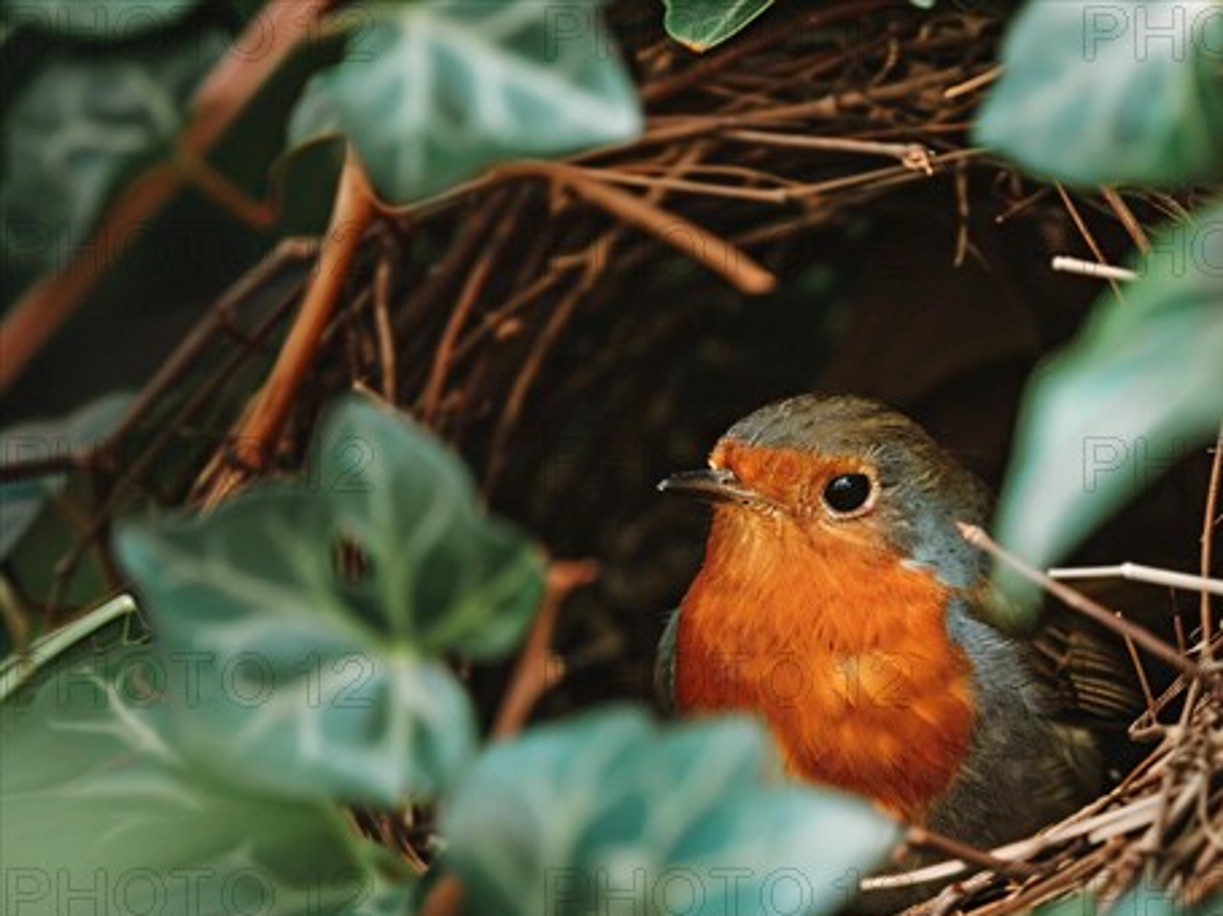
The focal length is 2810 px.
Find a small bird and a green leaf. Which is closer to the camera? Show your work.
Small bird: pixel (874, 626), depth ≈ 49.5 cm
Green leaf: pixel (332, 626), depth ≈ 32.4 cm
Compare the depths: 32.4 < 49.5
Answer: green leaf
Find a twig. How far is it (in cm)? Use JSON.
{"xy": [1154, 650], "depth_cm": 38.1}
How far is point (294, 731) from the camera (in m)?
0.323
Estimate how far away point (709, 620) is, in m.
0.505
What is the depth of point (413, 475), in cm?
32.2
